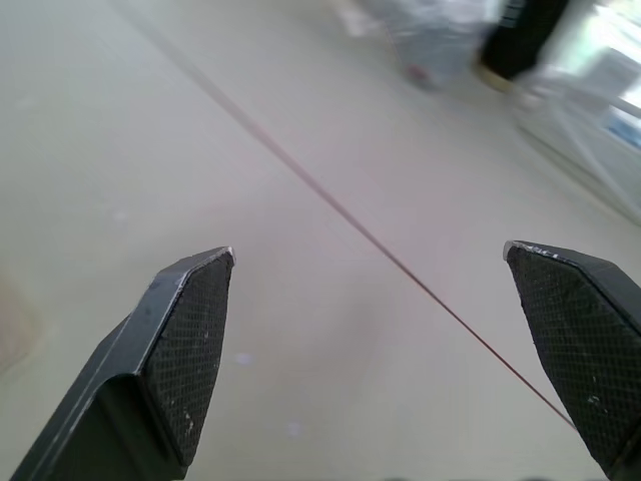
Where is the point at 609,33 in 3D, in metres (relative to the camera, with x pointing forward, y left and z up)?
(0.292, -0.219, 0.154)

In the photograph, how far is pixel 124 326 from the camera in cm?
6.3

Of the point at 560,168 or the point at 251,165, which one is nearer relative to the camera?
the point at 251,165

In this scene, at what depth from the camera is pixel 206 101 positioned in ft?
0.843

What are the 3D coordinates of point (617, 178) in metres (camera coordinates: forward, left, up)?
(0.293, -0.226, 0.046)

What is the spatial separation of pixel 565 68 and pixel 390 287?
0.238m

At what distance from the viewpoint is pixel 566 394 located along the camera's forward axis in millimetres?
75

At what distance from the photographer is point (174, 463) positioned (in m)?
0.067

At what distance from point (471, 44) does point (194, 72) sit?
24.2 cm

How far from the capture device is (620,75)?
0.282m

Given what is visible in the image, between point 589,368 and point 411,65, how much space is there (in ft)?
1.062

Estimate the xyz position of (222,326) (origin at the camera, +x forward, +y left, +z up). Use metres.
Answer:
(0.092, 0.022, -0.020)

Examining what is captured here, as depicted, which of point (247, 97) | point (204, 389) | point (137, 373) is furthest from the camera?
point (247, 97)

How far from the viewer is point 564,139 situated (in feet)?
1.002

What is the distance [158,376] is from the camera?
0.198ft

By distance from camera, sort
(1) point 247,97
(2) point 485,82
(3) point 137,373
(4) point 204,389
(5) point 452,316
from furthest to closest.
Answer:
(2) point 485,82 > (1) point 247,97 > (5) point 452,316 > (4) point 204,389 > (3) point 137,373

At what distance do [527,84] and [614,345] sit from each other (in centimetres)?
31.6

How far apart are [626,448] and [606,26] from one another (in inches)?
13.62

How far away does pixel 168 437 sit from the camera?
2.51 inches

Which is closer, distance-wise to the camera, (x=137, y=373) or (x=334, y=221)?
(x=137, y=373)

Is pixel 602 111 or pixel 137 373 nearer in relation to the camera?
pixel 137 373

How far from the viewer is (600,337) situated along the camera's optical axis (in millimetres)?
66
